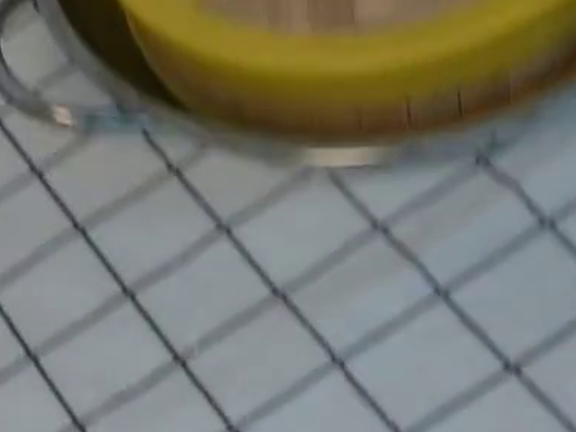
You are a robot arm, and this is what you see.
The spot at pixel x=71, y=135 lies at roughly 578 mm from the camera.
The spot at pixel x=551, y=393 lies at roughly 495 mm from the camera.
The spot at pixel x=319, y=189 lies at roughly 548 mm from the camera.
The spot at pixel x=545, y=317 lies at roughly 510 mm from the camera.
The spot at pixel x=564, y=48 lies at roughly 490 mm from the camera.
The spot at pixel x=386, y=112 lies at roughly 484 mm from the camera.
